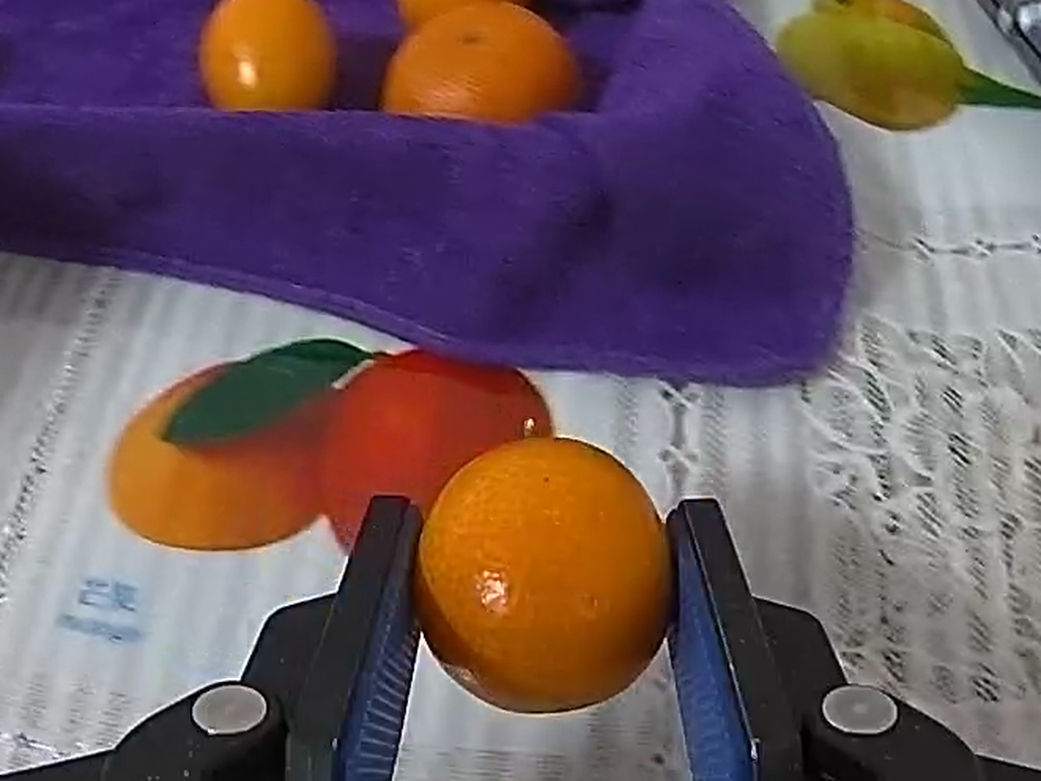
The small orange at <545, 569> less wide than 50 mm? (Y/N) Y
Range to the small orange at <545, 569>, in mm? No need to be exact. approximately 100 mm
How distant is the small orange at <545, 569> from the purple towel at <668, 227>, in mm? No need to be exact. approximately 82 mm
How far does the camera sit from the purple towel, in mm? No need to be exact. approximately 168 mm
